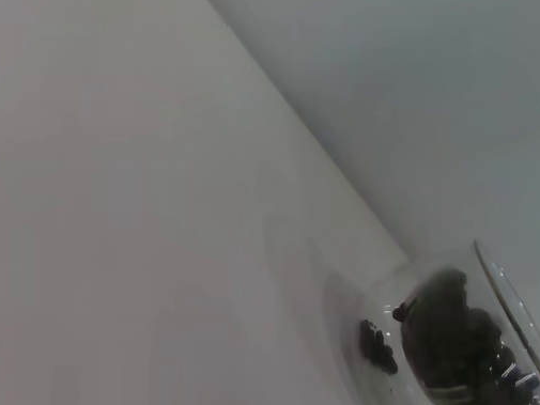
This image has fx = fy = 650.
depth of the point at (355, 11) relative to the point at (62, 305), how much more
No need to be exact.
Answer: 27 cm
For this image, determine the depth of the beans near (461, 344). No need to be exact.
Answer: 27 cm
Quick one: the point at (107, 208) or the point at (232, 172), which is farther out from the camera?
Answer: the point at (232, 172)
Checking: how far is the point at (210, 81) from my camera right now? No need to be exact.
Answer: 35 cm
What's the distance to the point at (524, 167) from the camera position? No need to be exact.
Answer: 51 cm
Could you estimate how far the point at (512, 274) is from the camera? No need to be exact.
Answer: 58 cm
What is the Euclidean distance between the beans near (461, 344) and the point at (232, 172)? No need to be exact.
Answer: 13 cm
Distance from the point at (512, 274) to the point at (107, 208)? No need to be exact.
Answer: 47 cm
